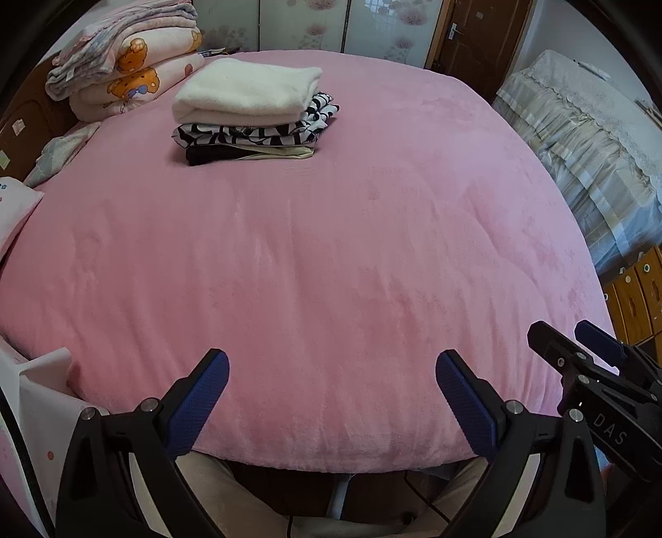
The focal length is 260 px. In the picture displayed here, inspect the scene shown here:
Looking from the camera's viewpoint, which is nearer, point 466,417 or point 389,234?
point 466,417

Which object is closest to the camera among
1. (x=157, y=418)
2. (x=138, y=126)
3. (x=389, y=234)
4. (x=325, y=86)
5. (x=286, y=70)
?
(x=157, y=418)

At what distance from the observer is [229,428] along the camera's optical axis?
0.766 ft

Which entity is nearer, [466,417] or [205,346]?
[466,417]

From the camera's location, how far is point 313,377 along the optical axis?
0.877ft

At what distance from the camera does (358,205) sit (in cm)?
39.4

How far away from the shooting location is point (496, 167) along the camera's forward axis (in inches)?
20.23

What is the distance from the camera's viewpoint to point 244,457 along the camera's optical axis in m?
0.233

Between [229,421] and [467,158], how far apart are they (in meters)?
0.704

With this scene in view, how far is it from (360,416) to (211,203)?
378mm

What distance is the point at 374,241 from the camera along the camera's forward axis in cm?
36.1

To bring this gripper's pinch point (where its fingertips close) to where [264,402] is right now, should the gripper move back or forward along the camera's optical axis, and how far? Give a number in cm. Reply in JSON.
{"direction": "forward", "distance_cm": 11.9}

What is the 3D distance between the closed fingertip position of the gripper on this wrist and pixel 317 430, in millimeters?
172

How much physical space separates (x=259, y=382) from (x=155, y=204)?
35.6 cm

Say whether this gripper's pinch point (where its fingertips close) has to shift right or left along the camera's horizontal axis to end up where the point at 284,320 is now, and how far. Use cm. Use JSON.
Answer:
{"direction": "left", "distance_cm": 5.2}

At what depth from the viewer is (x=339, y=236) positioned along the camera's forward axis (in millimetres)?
361

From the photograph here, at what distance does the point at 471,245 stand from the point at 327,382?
31.5 centimetres

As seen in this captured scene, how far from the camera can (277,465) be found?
0.240 metres

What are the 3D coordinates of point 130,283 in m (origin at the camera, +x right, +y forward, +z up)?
(-0.282, 0.283, -0.005)

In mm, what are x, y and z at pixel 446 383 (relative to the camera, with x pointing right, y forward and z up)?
(54, 100, -47)

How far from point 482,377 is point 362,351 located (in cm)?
17.0

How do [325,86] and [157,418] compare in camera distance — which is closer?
[157,418]

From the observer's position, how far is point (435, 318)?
310 mm

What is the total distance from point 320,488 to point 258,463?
0.655m

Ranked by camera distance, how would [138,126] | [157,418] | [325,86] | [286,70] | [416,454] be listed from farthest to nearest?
[325,86] > [138,126] > [286,70] > [416,454] > [157,418]

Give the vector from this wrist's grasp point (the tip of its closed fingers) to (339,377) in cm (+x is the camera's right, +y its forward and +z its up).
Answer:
(1.3, 13.9, -7.3)

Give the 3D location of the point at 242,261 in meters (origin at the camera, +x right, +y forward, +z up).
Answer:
(-0.115, 0.327, 0.025)
